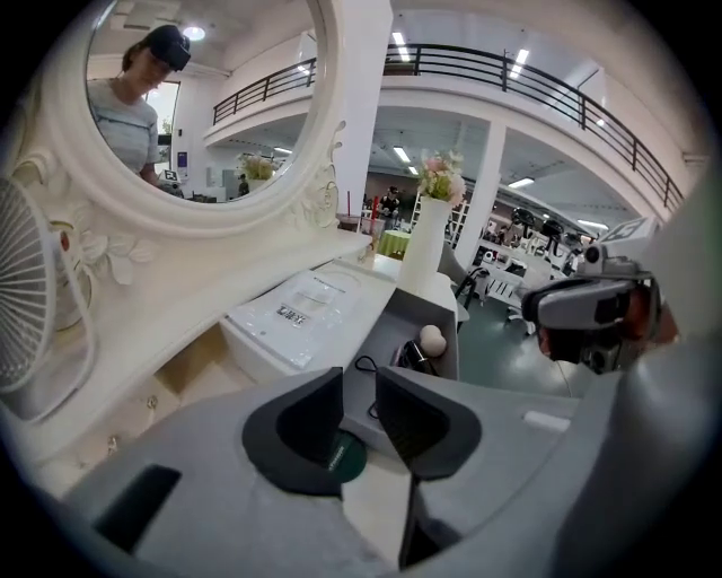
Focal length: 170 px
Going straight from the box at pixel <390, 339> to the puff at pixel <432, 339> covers 6.9cm.
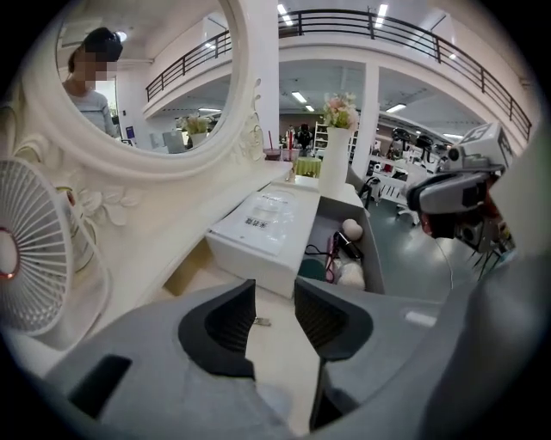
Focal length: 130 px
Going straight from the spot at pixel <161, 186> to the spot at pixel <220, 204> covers 12.0cm.
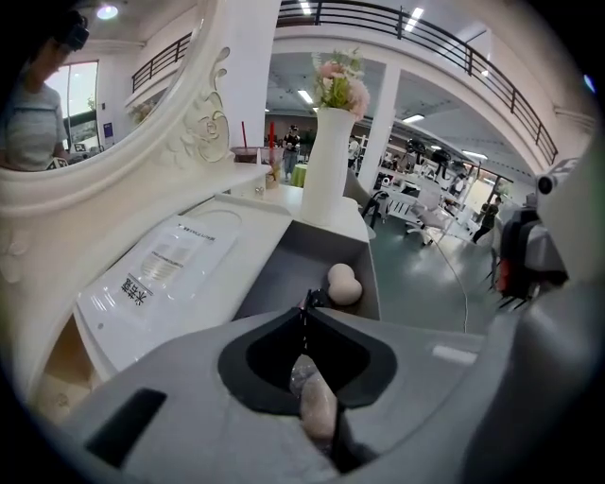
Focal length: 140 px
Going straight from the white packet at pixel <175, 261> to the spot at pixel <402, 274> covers 172.2cm.
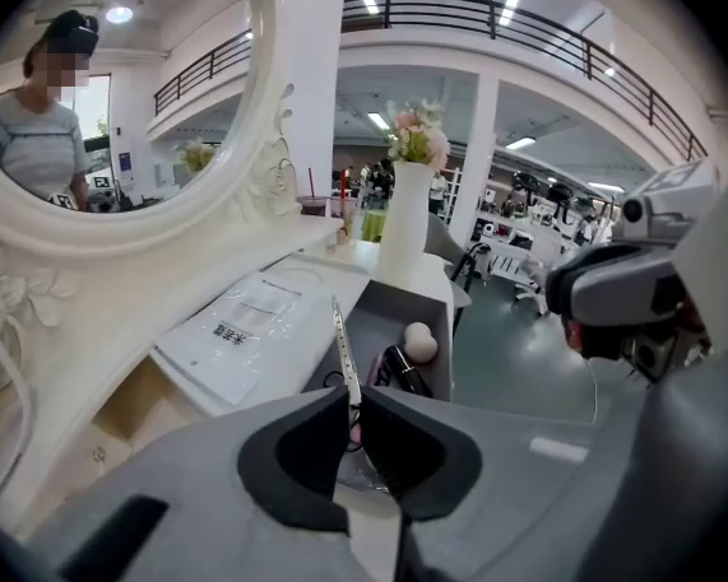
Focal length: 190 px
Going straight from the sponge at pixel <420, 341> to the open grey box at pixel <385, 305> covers 8.8cm.
